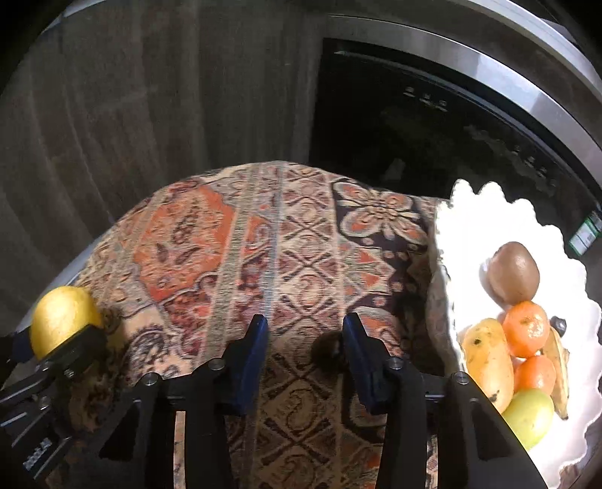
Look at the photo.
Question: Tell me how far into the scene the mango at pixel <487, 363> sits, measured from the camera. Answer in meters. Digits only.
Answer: 0.092

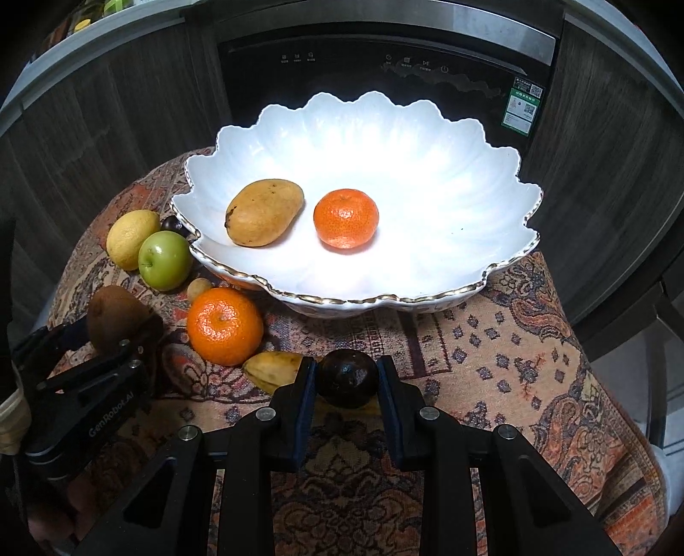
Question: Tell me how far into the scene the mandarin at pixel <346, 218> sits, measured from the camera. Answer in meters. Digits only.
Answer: 0.169

